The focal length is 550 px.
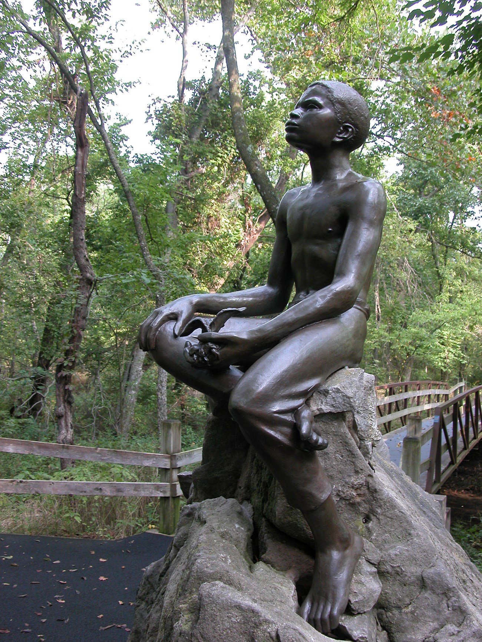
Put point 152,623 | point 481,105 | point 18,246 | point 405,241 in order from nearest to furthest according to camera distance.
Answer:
1. point 152,623
2. point 481,105
3. point 18,246
4. point 405,241

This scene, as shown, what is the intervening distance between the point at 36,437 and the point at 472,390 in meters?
6.15

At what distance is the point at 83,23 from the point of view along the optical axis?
7.41 metres

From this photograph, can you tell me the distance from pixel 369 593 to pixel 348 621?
0.13 metres

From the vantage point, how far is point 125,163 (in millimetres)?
8133

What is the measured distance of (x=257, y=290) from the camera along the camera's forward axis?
2.66 m

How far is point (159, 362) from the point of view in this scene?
91.2 inches

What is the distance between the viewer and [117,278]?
682 centimetres

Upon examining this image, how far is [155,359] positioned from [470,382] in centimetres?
2112

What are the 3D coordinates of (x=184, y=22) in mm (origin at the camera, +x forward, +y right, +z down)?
(10625, -1093, -5741)

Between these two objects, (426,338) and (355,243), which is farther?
(426,338)

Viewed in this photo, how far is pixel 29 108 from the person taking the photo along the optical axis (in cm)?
904

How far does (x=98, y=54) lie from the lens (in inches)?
293

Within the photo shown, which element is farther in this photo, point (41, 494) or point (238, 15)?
point (238, 15)

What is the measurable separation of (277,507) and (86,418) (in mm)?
8108

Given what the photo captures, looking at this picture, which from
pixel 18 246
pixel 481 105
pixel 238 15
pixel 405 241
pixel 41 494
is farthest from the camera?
pixel 405 241

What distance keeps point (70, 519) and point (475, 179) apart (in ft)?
22.6

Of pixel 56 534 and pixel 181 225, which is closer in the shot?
pixel 56 534

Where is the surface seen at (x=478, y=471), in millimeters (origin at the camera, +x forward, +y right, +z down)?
(8148, 3499, 2212)

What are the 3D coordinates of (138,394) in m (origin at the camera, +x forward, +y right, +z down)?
(10.69, -1.99, 1.43)

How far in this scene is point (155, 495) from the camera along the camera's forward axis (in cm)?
519

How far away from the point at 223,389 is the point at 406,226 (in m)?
12.3

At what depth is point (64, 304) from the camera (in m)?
7.02
